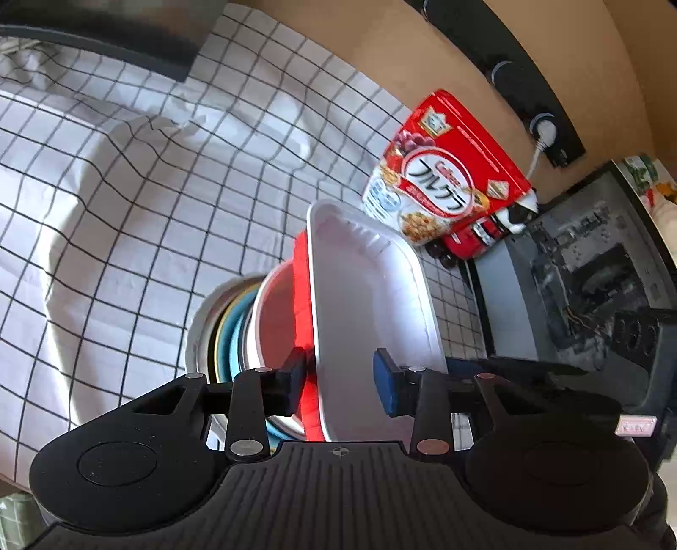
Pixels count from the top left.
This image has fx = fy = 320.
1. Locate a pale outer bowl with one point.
x=199, y=334
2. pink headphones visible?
Nope.
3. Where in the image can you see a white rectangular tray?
x=367, y=305
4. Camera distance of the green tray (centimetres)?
I don't see a green tray.
